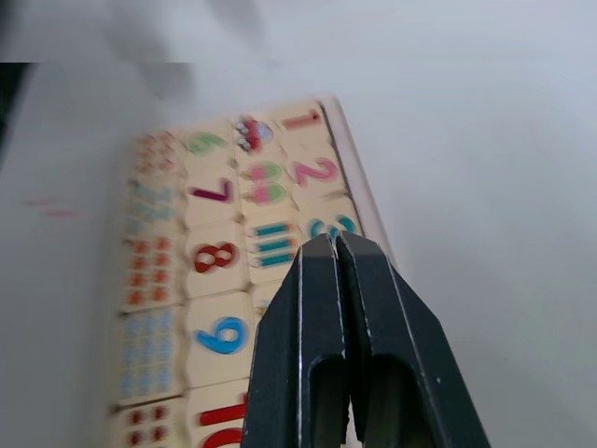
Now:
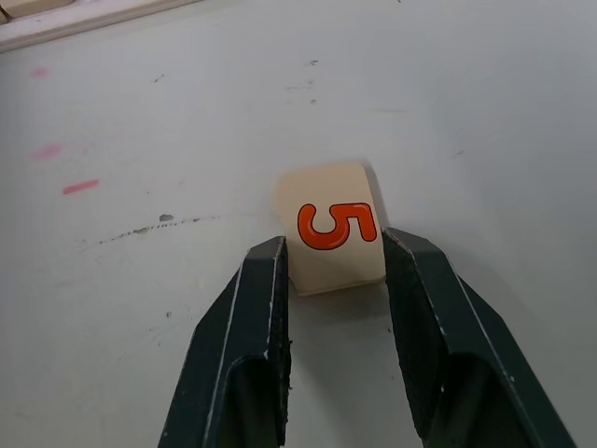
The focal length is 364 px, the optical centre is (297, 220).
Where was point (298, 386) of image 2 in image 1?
out of view
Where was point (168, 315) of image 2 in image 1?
out of view
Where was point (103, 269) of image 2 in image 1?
out of view
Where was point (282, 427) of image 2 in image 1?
on the gripper
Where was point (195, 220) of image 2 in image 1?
out of view
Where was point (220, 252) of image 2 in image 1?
out of view
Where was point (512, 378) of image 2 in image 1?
on the gripper
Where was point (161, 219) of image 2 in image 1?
out of view
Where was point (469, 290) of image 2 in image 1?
on the gripper
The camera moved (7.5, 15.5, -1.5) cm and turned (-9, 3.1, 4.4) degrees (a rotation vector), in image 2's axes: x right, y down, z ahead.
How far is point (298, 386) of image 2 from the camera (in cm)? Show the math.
Match in image 1: out of view, so can't triangulate
Depth ≈ 8.9 cm
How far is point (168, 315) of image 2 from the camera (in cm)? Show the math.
Match in image 1: out of view, so can't triangulate
Depth ≈ 10.0 cm
